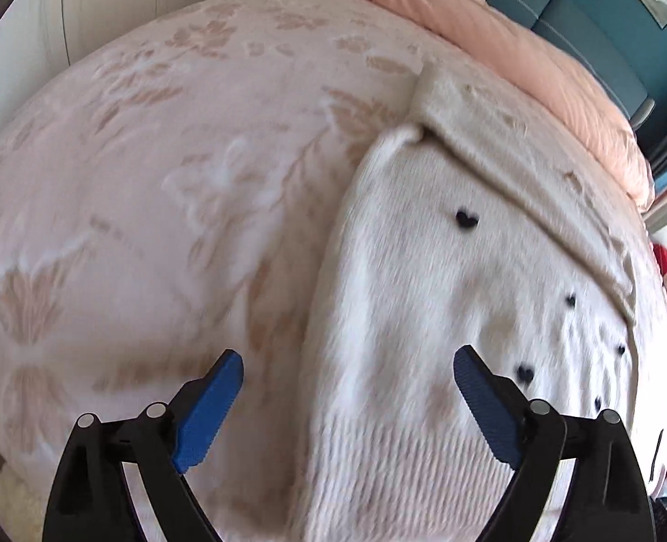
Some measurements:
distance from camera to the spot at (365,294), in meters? 0.146 meters
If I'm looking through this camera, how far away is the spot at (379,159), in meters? 0.194 meters
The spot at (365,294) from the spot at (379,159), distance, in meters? 0.105 meters
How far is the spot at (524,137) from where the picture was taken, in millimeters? 370 millimeters
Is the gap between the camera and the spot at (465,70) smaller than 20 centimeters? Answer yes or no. no
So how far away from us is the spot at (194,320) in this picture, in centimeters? 12.5 centimeters
